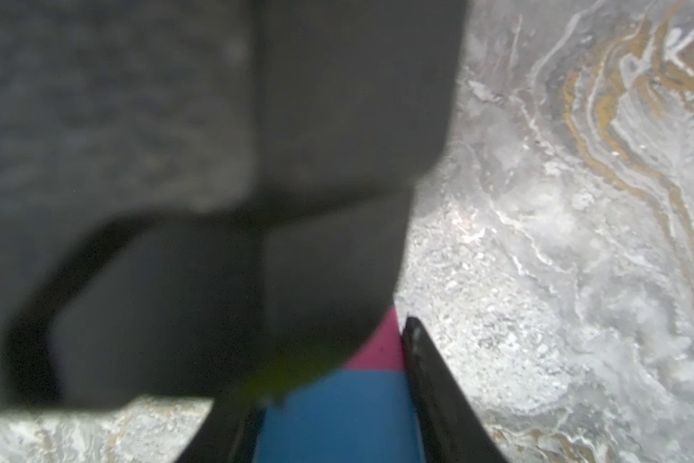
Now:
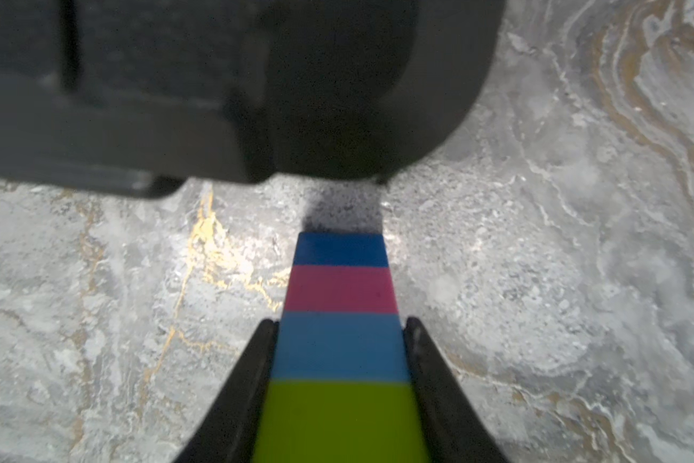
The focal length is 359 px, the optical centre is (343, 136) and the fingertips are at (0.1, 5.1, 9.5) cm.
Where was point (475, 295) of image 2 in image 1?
[448, 346]
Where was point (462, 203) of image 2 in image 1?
[429, 259]
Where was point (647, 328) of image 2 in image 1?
[629, 365]
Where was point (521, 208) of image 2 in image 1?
[493, 259]
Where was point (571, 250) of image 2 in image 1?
[547, 297]
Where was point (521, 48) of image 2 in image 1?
[484, 97]
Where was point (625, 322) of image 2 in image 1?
[606, 361]
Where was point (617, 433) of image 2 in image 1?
[600, 461]
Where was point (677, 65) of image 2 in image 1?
[658, 105]
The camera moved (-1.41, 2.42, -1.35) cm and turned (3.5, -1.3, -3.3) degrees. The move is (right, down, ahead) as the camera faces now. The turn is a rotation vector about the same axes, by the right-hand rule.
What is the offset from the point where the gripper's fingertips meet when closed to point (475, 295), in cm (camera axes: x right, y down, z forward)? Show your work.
In image 1: (448, 346)
Lens distortion: small
With the camera's turn undone = (448, 346) rotated by (-3.5, 1.3, 3.3) degrees = (448, 384)
Disparity in y = 384 − 295 = 89 px
Pixels from centre = 384 − 136 = 248 px
Depth = (focal length × move down − pixels from centre × move ahead) ÷ disparity = (359 × 2.42 − 248 × (-1.35)) ÷ 89 = (868.78 − (-334.8)) ÷ 89 = 1203.58 ÷ 89 = 13.5 cm
Right of the camera ≈ 5.0 cm
Down from the camera ≈ 5.6 cm
Offset = (right, down, depth) − fingertips = (5.0, 5.6, 13.5) − (0.1, 5.1, 9.5) = (4.9, 0.5, 4.0) cm
Between the fingers? no
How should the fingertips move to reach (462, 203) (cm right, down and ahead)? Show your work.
In image 1: (429, 259)
Lens distortion: small
With the camera's turn undone = (429, 259) rotated by (-3.5, 1.3, 3.3) degrees = (432, 290)
Disparity in y = 290 − 203 = 87 px
Pixels from centre = 290 − 136 = 154 px
Depth = (focal length × move down − pixels from centre × move ahead) ÷ disparity = (359 × 2.42 − 154 × (-1.35)) ÷ 87 = (868.78 − (-207.9)) ÷ 87 = 1076.68 ÷ 87 = 12.4 cm
Right of the camera = (x − centre x) × depth ÷ focal length = (462 − 343) × 12.4 ÷ 359 = 4.1 cm
Down from the camera = (y − centre y) × depth ÷ focal length = (203 − 136) × 12.4 ÷ 359 = 2.3 cm
Offset = (right, down, depth) − fingertips = (4.1, 2.3, 12.4) − (0.1, 5.1, 9.5) = (4.0, -2.8, 2.9) cm
Between the fingers? no
